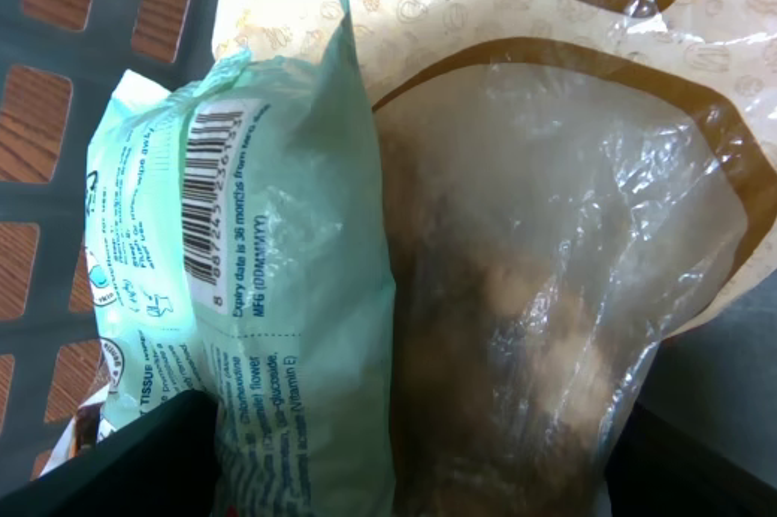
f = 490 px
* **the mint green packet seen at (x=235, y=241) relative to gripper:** Left by 2.2 cm, up by 4.4 cm and back by 1.2 cm
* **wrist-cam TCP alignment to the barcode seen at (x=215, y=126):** Left by 2.6 cm and up by 5.8 cm
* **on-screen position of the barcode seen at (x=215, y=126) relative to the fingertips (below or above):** Above
